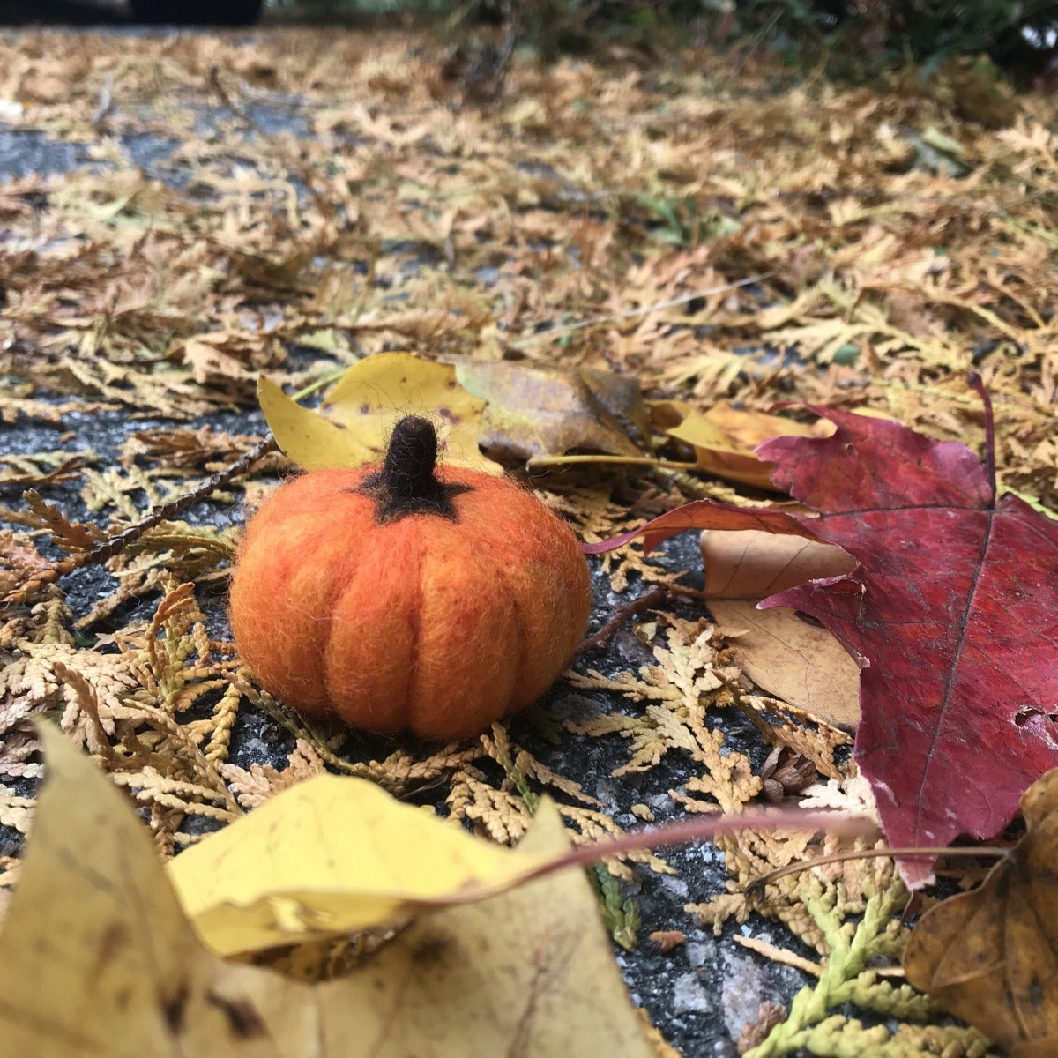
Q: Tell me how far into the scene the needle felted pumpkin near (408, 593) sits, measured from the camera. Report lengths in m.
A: Approximately 0.193 metres.
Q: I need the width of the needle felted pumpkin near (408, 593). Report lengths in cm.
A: Approximately 5.2 centimetres.
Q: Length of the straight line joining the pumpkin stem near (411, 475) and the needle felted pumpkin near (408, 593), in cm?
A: Approximately 1.9 centimetres.
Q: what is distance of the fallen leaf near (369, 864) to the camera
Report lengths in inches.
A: Approximately 5.5 inches.
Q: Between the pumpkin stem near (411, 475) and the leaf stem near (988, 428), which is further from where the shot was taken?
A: The leaf stem.
